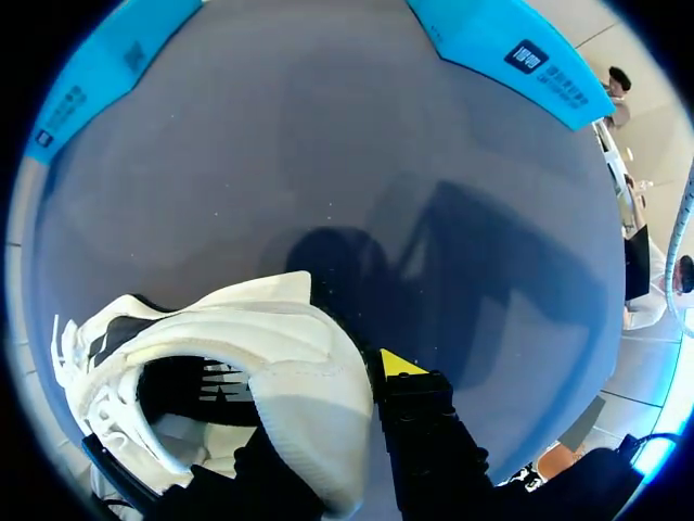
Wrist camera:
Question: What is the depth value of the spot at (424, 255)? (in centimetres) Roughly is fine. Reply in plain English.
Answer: Approximately 17 centimetres.

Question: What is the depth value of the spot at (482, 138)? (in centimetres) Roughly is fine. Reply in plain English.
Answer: Approximately 19 centimetres.

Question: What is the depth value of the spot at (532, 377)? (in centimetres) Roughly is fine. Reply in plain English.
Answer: Approximately 20 centimetres.

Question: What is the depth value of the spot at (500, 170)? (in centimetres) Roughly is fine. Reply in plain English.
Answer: Approximately 19 centimetres.

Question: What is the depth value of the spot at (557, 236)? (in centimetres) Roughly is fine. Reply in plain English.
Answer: Approximately 21 centimetres.

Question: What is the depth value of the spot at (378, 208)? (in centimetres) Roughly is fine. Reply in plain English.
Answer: Approximately 16 centimetres.

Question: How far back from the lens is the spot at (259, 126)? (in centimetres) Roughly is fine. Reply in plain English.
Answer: Roughly 14 centimetres.

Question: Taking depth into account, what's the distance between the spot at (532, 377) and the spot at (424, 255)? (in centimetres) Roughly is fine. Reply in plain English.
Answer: ~22 centimetres

